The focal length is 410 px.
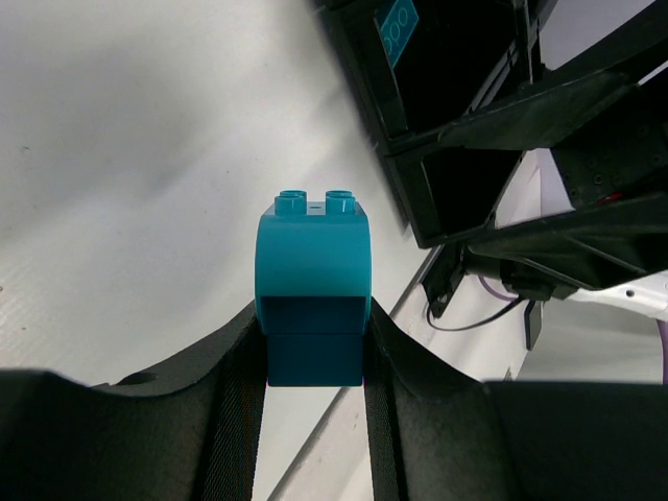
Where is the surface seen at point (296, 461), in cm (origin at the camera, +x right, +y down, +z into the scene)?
(-3.3, 19.2, 37.3)

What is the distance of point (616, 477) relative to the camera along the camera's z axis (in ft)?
0.10

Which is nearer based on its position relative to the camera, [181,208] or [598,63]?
[598,63]

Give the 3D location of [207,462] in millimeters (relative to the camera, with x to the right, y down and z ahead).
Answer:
(-22, 36, 70)

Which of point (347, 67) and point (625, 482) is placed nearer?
point (625, 482)

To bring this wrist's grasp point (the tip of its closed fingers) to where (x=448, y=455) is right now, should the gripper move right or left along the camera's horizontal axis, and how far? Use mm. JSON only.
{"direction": "right", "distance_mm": 20}

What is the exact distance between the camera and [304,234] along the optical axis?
0.357 ft

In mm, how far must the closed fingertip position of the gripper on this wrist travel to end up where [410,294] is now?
332

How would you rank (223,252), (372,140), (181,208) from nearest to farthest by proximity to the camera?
(181,208) < (223,252) < (372,140)

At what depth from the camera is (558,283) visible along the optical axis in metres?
0.44

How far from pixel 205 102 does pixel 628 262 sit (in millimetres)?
232

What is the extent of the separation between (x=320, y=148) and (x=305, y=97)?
0.04m

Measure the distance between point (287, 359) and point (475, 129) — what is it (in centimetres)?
13.6

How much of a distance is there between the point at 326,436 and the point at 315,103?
0.991 ft

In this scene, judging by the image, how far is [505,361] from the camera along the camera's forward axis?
855mm

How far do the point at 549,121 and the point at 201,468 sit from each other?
201 mm

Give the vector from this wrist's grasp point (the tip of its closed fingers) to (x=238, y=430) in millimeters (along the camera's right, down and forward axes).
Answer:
(-15, 23, -57)

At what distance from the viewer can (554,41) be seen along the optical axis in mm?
563

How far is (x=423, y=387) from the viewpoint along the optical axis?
0.229 ft

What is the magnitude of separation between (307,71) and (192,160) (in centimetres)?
11.3

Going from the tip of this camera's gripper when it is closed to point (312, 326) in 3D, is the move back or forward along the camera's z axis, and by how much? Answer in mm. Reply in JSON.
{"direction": "back", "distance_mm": 35}

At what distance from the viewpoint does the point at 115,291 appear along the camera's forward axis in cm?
21.9

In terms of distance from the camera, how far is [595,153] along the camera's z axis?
0.651 feet

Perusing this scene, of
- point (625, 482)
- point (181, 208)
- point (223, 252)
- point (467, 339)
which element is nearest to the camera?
point (625, 482)

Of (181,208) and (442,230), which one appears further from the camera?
(442,230)

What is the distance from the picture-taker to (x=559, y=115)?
0.619ft

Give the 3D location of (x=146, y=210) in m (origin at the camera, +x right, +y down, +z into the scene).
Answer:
(-0.102, -0.023, 0.223)
